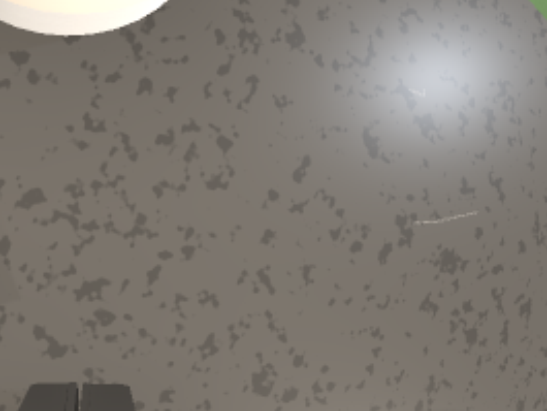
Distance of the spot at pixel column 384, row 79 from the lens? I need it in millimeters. ~138 mm.
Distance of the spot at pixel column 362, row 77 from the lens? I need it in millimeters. ~135 mm.
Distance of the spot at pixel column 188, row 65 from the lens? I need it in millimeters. ~117 mm.
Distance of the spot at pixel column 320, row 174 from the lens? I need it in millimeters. ~131 mm.
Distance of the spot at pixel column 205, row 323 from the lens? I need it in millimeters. ~120 mm.
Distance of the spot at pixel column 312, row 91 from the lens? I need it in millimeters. ~130 mm.
